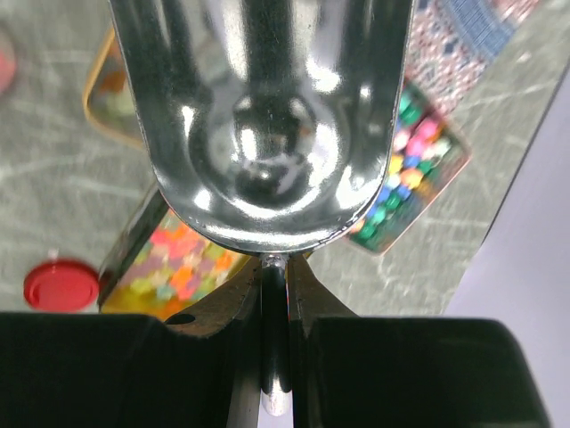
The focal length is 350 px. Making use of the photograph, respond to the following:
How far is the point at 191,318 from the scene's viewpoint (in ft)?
0.242

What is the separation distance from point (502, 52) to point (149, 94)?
45.7cm

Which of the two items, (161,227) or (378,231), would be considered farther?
(378,231)

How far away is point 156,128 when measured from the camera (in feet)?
0.290

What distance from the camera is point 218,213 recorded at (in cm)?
9.3

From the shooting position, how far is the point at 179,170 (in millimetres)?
91

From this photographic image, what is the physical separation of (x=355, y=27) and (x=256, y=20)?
0.071ft

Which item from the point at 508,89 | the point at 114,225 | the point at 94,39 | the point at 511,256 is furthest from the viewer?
the point at 511,256

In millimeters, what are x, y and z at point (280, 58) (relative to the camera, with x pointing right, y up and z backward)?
(-3, 35, -79)

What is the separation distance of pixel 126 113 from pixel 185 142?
223mm

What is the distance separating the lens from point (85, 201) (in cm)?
31.2

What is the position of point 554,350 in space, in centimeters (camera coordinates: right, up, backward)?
(42.2, -22.2, -55.7)

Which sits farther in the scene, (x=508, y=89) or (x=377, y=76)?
(x=508, y=89)

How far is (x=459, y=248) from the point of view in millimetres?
616

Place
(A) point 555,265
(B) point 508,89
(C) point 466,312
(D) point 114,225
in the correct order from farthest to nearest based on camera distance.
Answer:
(C) point 466,312, (A) point 555,265, (B) point 508,89, (D) point 114,225

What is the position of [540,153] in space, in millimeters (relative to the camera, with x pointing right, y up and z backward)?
(389, 92, -543)

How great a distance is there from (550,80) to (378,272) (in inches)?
14.07

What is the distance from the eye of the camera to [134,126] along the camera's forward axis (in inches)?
11.22

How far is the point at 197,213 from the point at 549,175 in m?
0.615

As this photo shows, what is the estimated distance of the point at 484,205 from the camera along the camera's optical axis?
1.879 feet

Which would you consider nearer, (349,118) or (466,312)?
(349,118)

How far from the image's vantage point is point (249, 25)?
0.075 m
